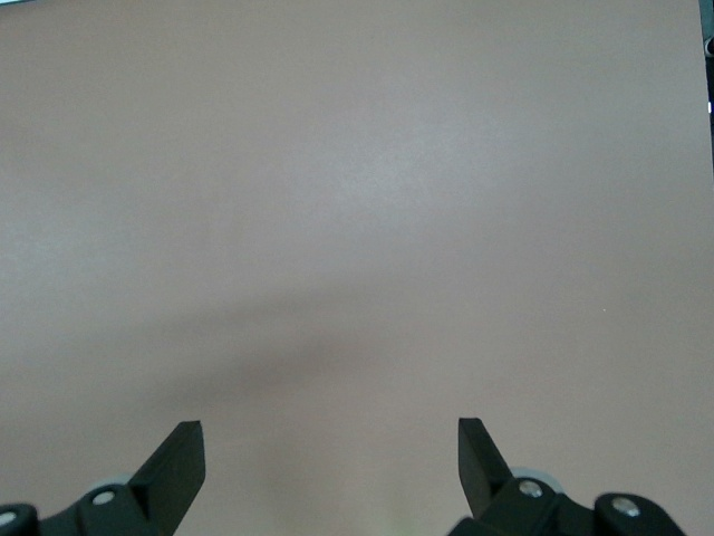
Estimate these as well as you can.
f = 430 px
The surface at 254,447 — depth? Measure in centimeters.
67
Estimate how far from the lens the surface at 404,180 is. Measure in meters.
0.64
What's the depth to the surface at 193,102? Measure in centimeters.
62
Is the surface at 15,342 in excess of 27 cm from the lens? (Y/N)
Y
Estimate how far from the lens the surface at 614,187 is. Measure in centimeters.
64
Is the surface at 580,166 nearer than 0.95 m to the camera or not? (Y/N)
Y
